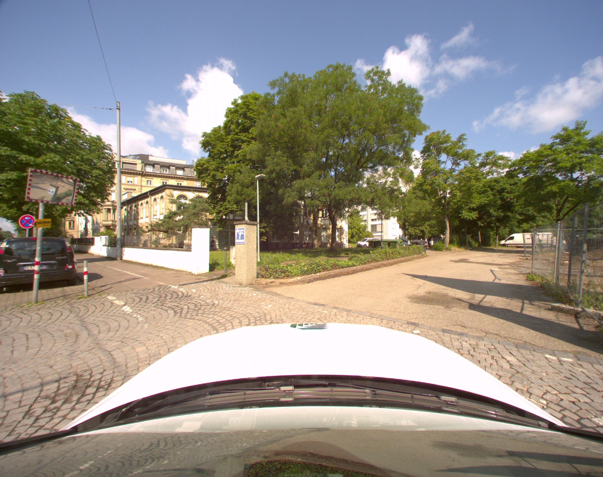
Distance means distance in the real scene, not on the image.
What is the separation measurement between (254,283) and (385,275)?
5.17 m

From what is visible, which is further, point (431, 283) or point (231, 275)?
point (231, 275)

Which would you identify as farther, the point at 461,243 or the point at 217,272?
the point at 461,243

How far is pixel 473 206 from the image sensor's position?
2523 cm

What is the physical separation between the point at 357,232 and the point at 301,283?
46.9 meters

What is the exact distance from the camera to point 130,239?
660 inches

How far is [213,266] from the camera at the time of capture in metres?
9.53

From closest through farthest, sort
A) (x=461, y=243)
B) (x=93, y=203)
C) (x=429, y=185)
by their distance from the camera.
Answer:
(x=93, y=203) < (x=429, y=185) < (x=461, y=243)

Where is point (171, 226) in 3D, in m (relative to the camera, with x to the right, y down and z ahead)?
(-12.43, -0.93, 20.91)

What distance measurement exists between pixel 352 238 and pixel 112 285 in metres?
48.4

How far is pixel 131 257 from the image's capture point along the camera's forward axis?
15.6m

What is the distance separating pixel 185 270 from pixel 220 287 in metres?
4.18

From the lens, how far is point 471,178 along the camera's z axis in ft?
78.7

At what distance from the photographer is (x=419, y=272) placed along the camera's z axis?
33.2 ft

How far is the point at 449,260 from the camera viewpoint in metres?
16.8

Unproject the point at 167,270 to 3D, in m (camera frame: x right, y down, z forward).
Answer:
(-6.03, 1.41, 9.81)

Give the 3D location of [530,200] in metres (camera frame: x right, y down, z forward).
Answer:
(22.24, -3.59, 22.34)

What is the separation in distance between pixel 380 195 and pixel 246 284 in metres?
10.8

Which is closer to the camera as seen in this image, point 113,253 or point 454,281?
point 454,281

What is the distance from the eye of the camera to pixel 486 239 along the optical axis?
3864cm

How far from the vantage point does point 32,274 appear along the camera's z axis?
6.79m

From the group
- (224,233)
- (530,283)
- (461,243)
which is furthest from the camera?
(461,243)

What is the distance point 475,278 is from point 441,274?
1.17 metres
